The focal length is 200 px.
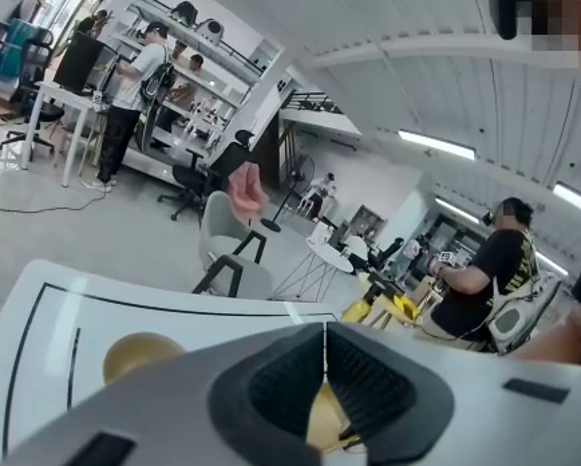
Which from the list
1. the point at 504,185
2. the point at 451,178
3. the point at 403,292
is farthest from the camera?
the point at 451,178

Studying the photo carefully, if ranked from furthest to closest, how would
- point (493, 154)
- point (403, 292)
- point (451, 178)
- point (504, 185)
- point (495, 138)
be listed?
point (451, 178)
point (504, 185)
point (493, 154)
point (495, 138)
point (403, 292)

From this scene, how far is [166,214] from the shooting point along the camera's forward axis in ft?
6.888

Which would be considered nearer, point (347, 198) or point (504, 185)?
point (504, 185)

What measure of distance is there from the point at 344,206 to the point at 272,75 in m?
3.256

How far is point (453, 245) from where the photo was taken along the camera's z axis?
3900 mm

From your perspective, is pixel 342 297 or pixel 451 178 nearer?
pixel 342 297

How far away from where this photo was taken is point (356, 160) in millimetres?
4785

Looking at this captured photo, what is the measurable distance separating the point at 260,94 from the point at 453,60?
2.507 m

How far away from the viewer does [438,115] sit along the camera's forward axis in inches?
83.39

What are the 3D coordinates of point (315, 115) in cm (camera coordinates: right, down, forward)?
(61.6, -327.2, 509.1)

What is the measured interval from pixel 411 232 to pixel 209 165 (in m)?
4.659

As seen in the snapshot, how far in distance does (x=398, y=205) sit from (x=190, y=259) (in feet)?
13.432

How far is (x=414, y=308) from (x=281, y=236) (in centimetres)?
254.8

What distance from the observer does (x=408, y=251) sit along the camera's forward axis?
447.9cm

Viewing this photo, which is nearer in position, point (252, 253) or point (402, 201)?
point (252, 253)

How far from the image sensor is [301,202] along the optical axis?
15.693 ft

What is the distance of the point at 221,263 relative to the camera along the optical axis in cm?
90.7

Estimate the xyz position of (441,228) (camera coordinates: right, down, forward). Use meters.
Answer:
(3.674, -0.090, 4.125)

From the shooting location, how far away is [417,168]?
3.865 meters

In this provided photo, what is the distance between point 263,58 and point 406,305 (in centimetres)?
1038.4

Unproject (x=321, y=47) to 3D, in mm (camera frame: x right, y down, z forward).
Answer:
(369, -2756, 2309)

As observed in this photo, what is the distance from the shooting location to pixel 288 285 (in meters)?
2.223
